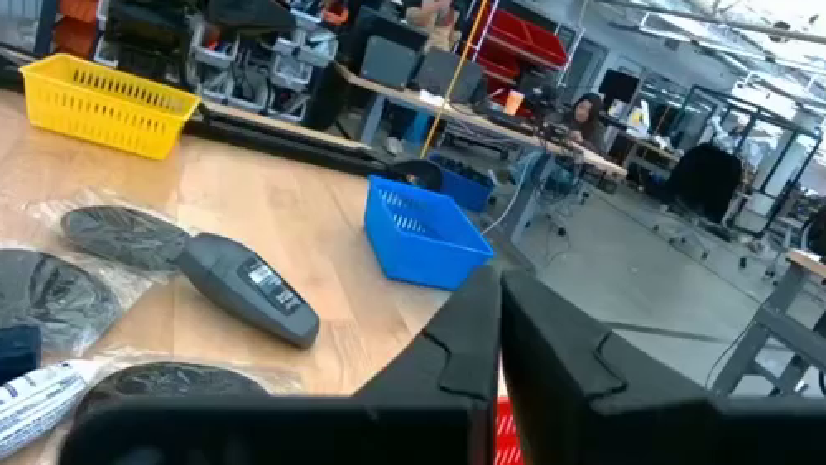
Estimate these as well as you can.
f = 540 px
Query: Which lateral direction should the white tube at (15, 414) be displaced in so that it is horizontally centred in the frame, the camera remaining stationary?
Result: right
Query: What horizontal direction, left or right, takes the white tube at (15, 414) to the blue bin at (431, 247) in this picture?
Result: right
Query: Along the camera's depth axis, is the blue bin at (431, 247) closer or farther than the white tube at (15, 414)?
Result: farther
Query: Which way in the image, up or down, should the robot move the white tube at (15, 414) to put it at the blue bin at (431, 247)?
Result: up
